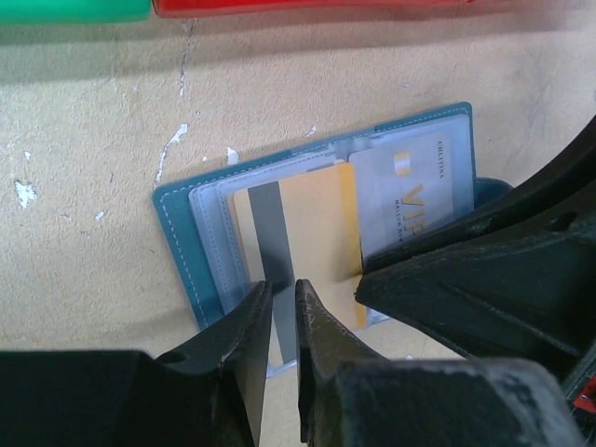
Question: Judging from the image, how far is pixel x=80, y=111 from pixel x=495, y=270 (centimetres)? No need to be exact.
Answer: 15 cm

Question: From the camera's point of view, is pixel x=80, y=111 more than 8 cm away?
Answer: yes

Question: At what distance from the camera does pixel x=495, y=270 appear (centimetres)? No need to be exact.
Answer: 13 cm

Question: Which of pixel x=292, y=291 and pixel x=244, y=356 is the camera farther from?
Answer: pixel x=292, y=291

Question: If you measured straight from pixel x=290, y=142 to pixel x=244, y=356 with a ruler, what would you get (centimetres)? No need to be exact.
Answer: 10 cm

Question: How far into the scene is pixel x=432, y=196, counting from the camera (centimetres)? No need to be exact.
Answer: 18 cm

